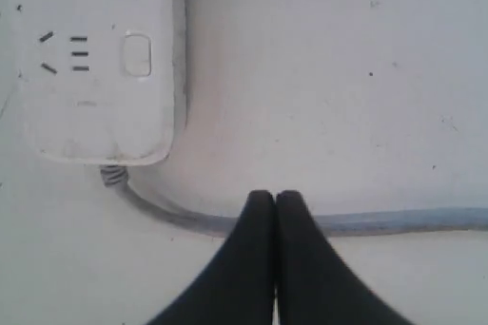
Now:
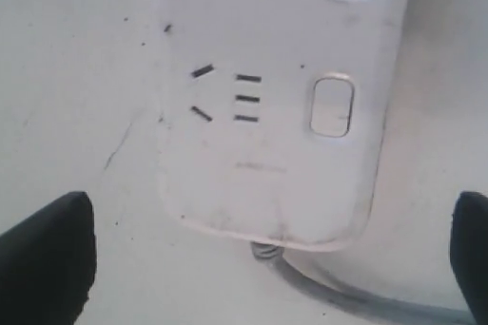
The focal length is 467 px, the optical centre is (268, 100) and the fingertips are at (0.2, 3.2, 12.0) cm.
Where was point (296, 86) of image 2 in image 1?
[111, 41]
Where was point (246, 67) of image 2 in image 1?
[76, 30]
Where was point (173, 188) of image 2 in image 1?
[34, 128]
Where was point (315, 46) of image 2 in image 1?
[119, 12]
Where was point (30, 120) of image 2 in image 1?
out of view
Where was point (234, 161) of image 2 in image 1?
[75, 101]
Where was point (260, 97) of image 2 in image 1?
[88, 51]
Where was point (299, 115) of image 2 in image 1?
[117, 62]
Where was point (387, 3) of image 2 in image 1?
out of view
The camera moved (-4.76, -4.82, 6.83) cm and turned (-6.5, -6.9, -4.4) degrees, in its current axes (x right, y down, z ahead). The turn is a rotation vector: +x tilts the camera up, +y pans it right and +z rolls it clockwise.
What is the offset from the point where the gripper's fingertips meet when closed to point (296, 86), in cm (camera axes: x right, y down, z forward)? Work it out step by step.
Match in image 1: (111, 41)
Lens distortion: small
With the camera's turn undone = (111, 41) rotated by (6.5, 6.9, 4.4) degrees = (176, -21)
Shift in x = 176 - 296 = -120 px
Pixels from centre = 176 - 268 = -92 px
Depth = (focal length * move right - pixels from centre * move ahead) / shift = (467 * (-4.76) - (-92) * 6.83) / (-120) = (-2222.92 - (-628.36)) / (-120) = -1594.56 / (-120) = 13.3 cm
Right of the camera = (x - centre x) * depth / focal length = (296 - 268) * 13.3 / 467 = 0.8 cm
Down from the camera = (y - centre y) * depth / focal length = (86 - 100) * 13.3 / 467 = -0.4 cm
Offset = (right, down, depth) - fingertips = (0.8, -0.4, 13.3) - (0.2, 3.2, 12.0) = (0.6, -3.6, 1.3) cm
Between the fingers? no
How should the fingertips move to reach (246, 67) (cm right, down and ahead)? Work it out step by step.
Match in image 1: (76, 30)
Lens distortion: small
With the camera's turn undone = (76, 30) rotated by (6.5, 6.9, 4.4) degrees = (143, -34)
Shift in x = 143 - 246 = -103 px
Pixels from centre = 143 - 268 = -125 px
Depth = (focal length * move right - pixels from centre * move ahead) / shift = (467 * (-4.76) - (-125) * 6.83) / (-103) = (-2222.92 - (-853.75)) / (-103) = -1369.17 / (-103) = 13.3 cm
Right of the camera = (x - centre x) * depth / focal length = (246 - 268) * 13.3 / 467 = -0.6 cm
Down from the camera = (y - centre y) * depth / focal length = (67 - 100) * 13.3 / 467 = -0.9 cm
Offset = (right, down, depth) - fingertips = (-0.6, -0.9, 13.3) - (0.2, 3.2, 12.0) = (-0.8, -4.1, 1.3) cm
Between the fingers? no
